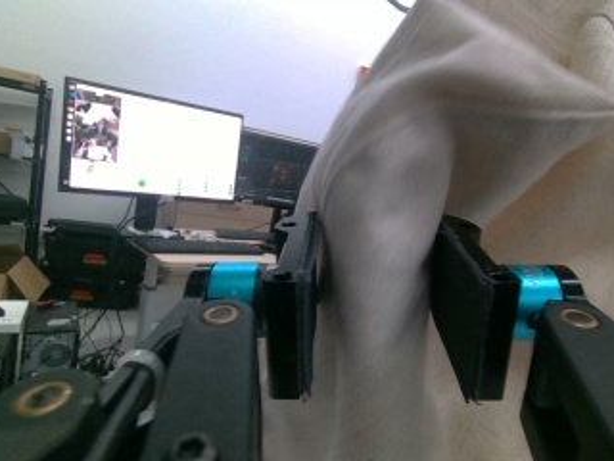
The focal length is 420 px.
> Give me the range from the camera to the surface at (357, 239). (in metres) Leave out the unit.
0.10
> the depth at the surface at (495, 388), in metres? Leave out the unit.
0.08
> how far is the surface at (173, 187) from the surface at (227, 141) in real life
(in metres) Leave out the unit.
0.28
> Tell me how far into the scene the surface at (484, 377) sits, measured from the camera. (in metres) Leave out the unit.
0.08
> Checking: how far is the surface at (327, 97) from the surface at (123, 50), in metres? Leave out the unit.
1.40
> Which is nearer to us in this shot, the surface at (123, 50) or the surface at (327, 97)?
surface at (123, 50)
